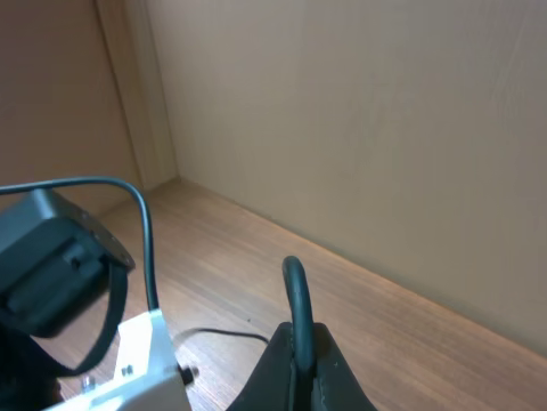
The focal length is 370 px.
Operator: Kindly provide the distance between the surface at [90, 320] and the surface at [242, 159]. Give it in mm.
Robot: 437 mm.
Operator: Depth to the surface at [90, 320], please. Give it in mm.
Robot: 677 mm.
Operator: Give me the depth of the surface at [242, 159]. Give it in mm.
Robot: 859 mm.
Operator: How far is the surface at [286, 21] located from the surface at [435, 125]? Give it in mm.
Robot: 298 mm.
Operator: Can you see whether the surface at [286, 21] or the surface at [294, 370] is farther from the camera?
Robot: The surface at [286, 21].
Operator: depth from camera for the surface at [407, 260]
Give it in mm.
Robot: 685 mm.
